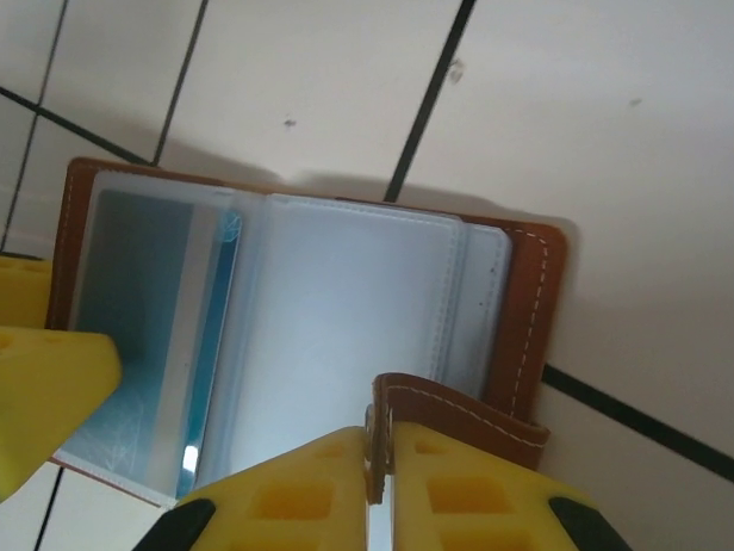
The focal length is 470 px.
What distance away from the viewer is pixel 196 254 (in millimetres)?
134

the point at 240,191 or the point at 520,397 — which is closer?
the point at 520,397

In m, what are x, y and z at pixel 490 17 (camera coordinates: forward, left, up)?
(0.109, -0.029, 0.060)

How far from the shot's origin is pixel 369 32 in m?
0.127

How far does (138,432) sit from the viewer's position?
0.140 meters

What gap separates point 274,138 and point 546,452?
0.111 meters

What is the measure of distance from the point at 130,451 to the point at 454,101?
0.443ft

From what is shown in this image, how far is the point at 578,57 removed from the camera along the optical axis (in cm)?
9.9

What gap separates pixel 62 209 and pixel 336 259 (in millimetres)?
103

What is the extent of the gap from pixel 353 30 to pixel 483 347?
0.093m

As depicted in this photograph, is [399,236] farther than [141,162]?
No

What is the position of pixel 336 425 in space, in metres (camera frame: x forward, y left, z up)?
(0.114, 0.007, -0.036)

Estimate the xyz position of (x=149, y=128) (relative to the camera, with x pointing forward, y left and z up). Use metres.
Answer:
(0.176, 0.081, 0.055)

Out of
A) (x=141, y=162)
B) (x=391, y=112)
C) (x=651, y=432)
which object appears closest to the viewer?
(x=651, y=432)

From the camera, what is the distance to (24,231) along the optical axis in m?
0.222

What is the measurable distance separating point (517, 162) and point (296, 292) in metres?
0.062

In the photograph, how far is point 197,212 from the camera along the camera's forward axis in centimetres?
13.4

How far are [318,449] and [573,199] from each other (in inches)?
2.79

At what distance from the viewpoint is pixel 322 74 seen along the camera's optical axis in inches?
5.29

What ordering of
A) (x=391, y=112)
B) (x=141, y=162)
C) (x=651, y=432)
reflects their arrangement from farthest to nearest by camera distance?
(x=141, y=162) > (x=391, y=112) > (x=651, y=432)

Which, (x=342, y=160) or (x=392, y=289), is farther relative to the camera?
(x=342, y=160)

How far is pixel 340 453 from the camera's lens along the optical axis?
0.077 meters

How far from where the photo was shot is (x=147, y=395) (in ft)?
0.456
